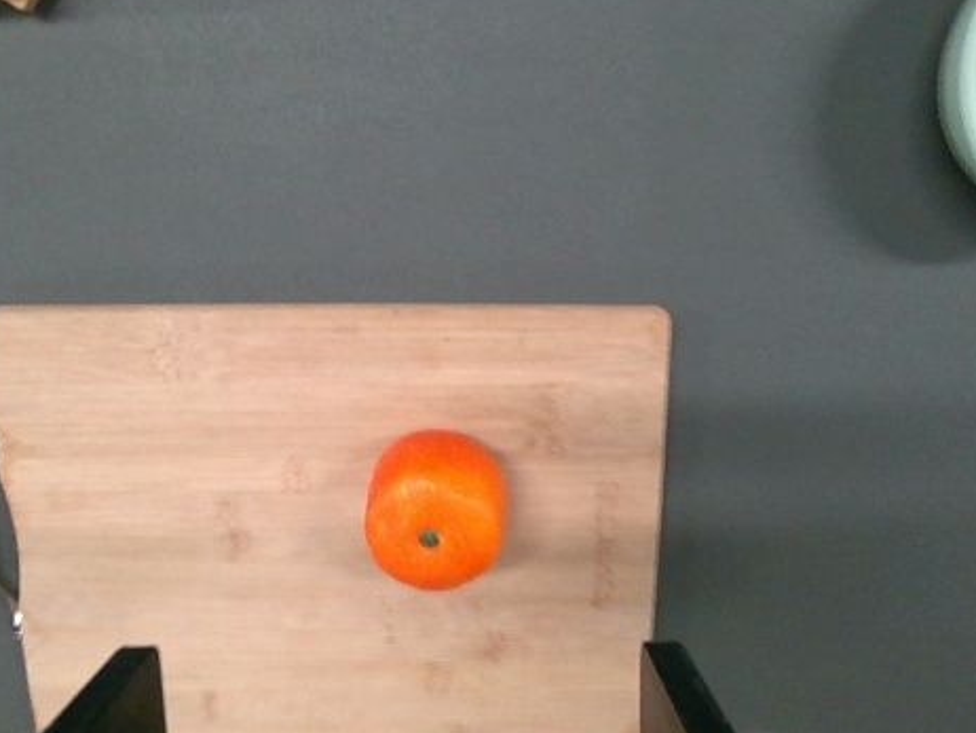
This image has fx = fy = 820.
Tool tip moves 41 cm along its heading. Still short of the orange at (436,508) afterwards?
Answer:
no
